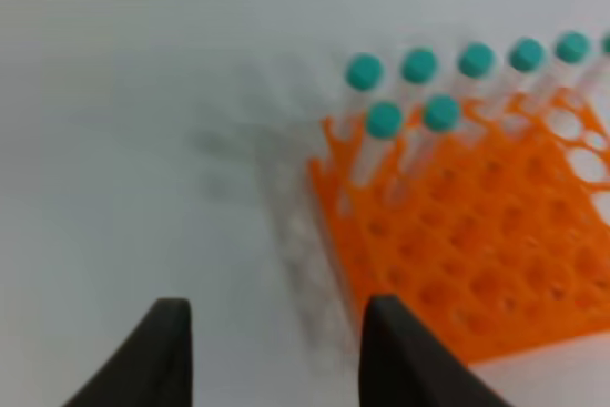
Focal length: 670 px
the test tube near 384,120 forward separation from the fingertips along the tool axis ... 27.6 centimeters
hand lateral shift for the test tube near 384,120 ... right 7.1 centimeters
